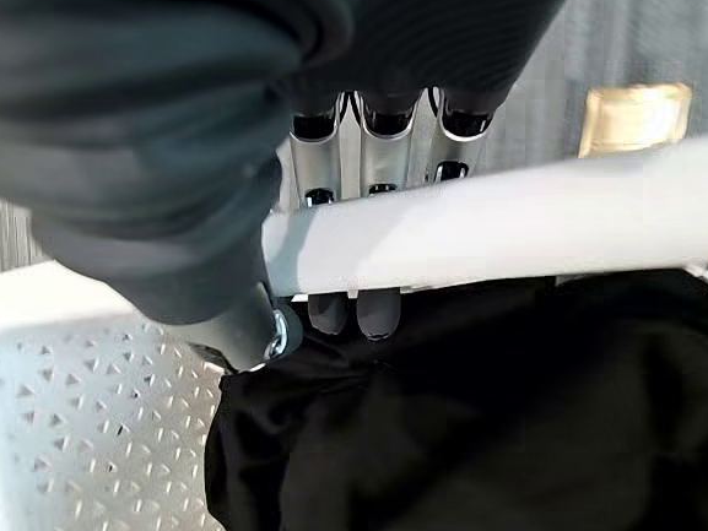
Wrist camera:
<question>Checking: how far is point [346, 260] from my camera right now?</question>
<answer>7.2 centimetres</answer>
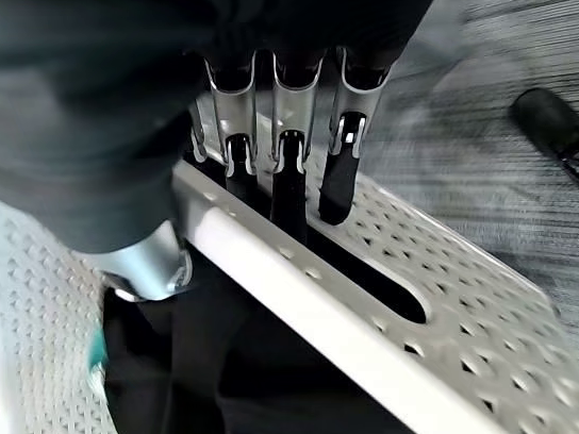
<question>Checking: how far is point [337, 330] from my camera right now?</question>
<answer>8.9 centimetres</answer>
